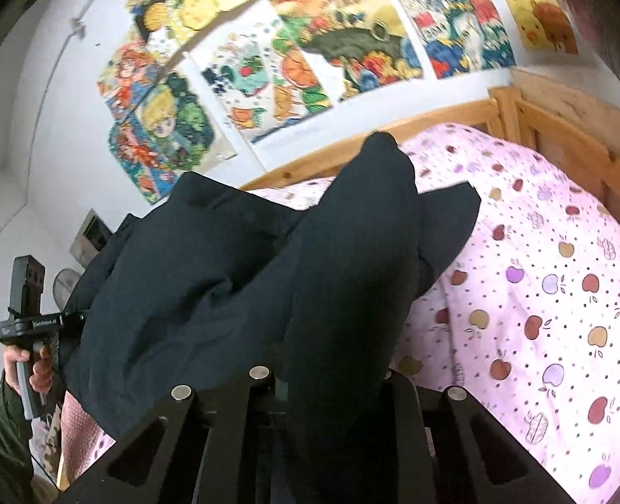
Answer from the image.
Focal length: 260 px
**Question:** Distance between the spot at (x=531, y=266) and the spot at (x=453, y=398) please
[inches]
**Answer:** I get 6.8 in.

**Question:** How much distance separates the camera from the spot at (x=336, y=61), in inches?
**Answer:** Depth: 18.9 in.

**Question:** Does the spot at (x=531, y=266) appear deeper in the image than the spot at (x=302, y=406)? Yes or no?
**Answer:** Yes.

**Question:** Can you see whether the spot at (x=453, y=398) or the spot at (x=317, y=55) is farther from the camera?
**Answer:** The spot at (x=317, y=55) is deeper.

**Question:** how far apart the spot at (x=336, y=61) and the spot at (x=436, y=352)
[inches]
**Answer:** Best guess: 24.2 in.

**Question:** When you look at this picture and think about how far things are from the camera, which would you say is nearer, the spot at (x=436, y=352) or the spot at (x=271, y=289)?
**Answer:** It looks like the spot at (x=271, y=289) is nearer.

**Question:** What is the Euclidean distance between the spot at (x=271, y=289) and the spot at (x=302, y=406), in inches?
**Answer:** They're about 3.1 in apart.

